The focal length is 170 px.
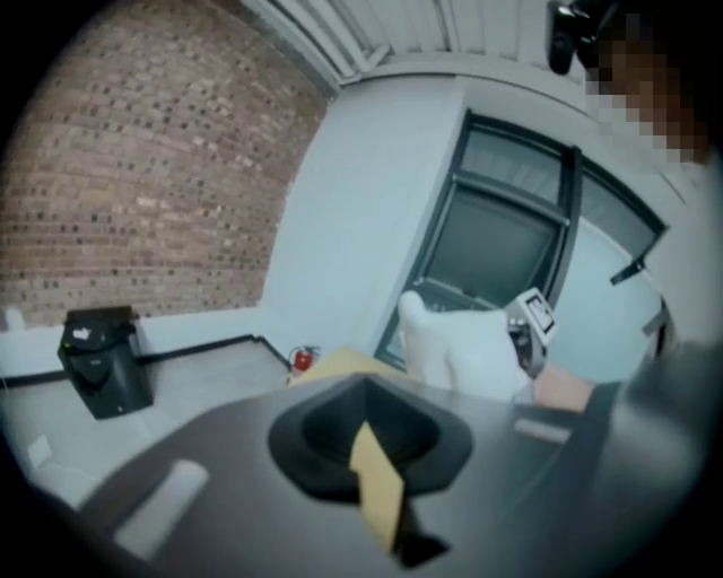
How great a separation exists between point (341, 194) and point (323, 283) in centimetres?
64.0

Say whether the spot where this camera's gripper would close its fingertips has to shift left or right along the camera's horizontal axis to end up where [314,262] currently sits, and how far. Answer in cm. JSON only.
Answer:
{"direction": "left", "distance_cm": 36.0}

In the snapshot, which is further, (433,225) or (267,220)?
(267,220)

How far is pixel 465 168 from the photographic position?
108.5 cm

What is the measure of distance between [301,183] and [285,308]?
3.533 ft

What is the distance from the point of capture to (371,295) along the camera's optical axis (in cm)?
101.3

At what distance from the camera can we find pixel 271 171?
108.2 cm

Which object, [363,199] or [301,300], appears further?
[301,300]

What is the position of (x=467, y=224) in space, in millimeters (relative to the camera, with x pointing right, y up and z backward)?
(772, 485, -1110)

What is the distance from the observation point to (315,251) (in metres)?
1.19

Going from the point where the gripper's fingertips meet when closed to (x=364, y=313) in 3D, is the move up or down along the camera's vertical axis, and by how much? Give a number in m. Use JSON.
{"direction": "down", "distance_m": 0.095}

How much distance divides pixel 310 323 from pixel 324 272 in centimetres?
40.2

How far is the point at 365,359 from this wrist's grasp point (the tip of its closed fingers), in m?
0.65

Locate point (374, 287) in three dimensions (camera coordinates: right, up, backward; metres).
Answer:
(0.067, 0.011, -1.002)

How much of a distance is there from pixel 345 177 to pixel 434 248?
31.93 inches

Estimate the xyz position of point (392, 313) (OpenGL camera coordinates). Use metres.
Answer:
(0.210, -0.173, -1.200)

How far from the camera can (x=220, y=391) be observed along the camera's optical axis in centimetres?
90.3

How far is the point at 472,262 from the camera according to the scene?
1118 mm

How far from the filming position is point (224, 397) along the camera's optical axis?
2.875ft

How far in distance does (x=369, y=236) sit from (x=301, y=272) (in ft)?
1.99

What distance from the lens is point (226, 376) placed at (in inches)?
40.49

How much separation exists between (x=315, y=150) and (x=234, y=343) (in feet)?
6.21

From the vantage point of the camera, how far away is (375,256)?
997mm

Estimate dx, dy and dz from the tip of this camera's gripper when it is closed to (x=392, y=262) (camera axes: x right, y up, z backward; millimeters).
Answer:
(158, 205, -842)
